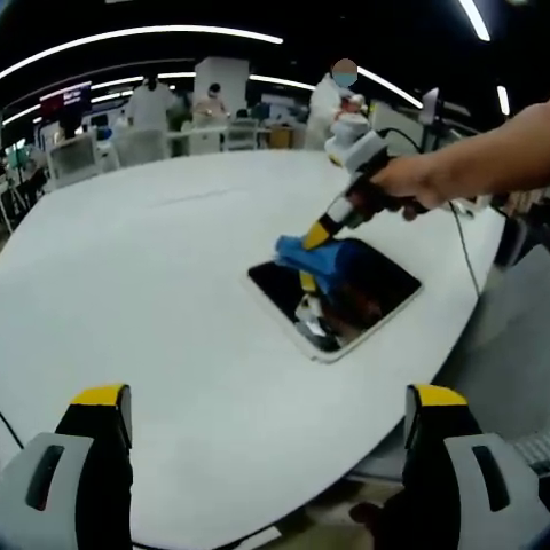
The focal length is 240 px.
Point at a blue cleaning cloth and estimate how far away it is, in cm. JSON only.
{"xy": [325, 262], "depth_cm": 31.7}
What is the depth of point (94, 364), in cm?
19.5
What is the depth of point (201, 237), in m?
0.397
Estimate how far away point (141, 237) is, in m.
0.396
